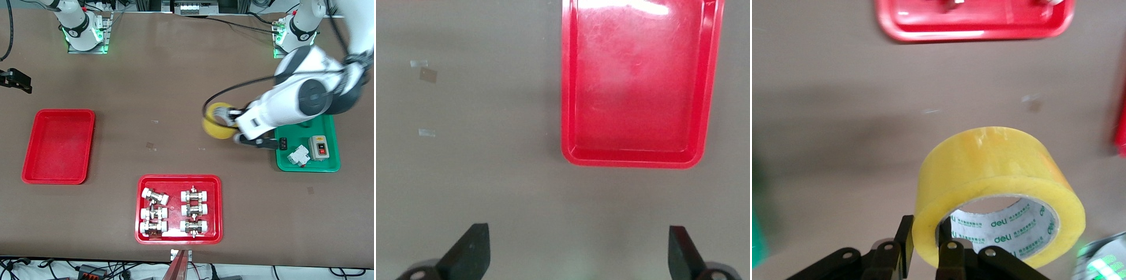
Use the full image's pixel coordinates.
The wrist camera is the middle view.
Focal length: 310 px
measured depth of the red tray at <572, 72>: 0.54 metres.
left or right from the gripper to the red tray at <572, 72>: Left.
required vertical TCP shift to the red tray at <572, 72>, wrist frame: Up 0.10 metres.
